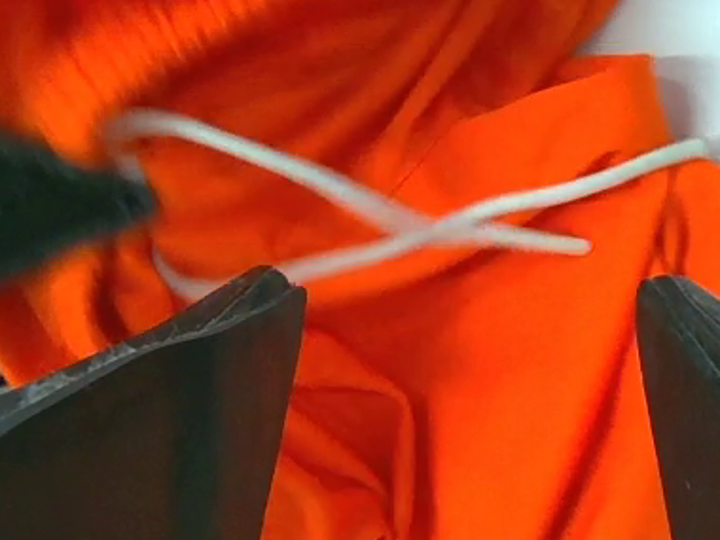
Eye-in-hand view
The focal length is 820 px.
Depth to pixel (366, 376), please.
approx. 12.1 in
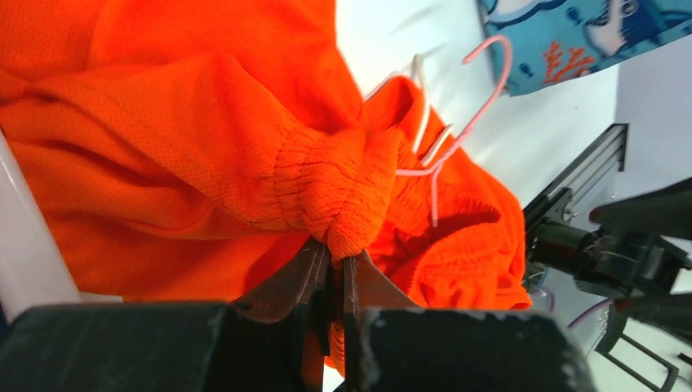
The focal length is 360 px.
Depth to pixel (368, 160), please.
approx. 5.4 in
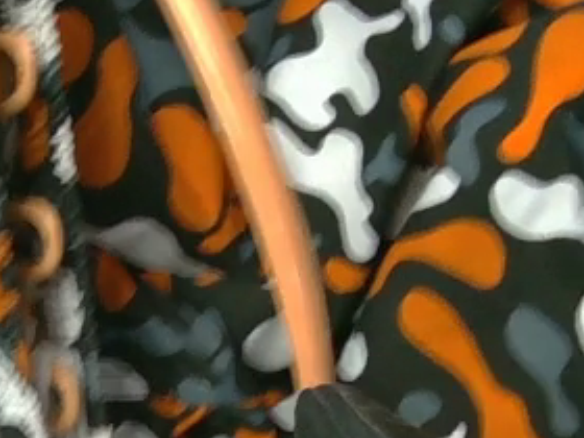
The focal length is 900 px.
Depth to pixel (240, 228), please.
approx. 11.8 in
